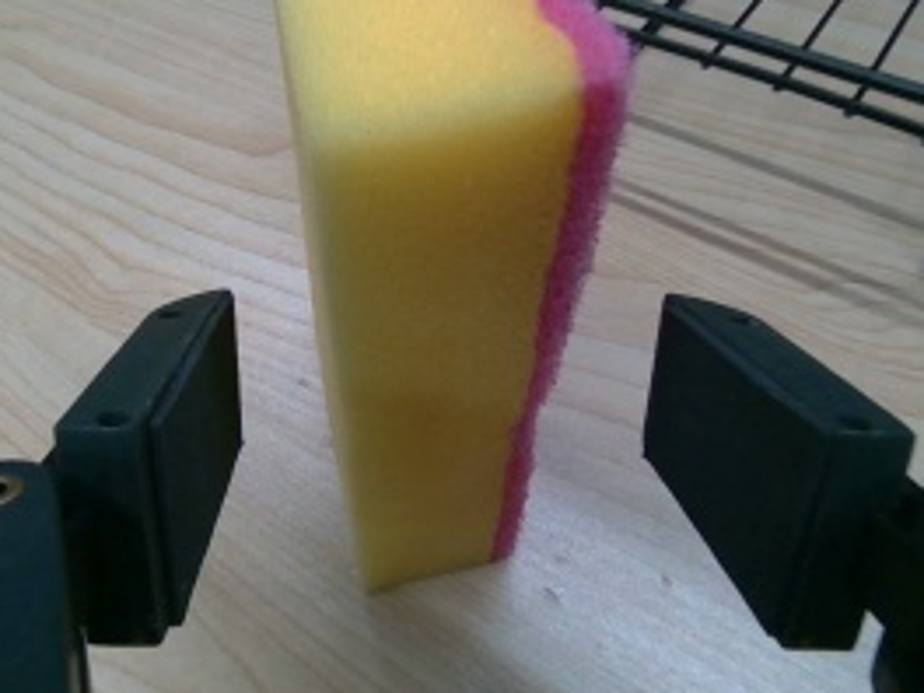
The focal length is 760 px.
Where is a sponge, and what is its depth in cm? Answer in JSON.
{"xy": [453, 57], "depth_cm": 6.9}
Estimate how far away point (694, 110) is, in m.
0.235
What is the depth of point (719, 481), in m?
0.088
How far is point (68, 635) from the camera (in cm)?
5.2
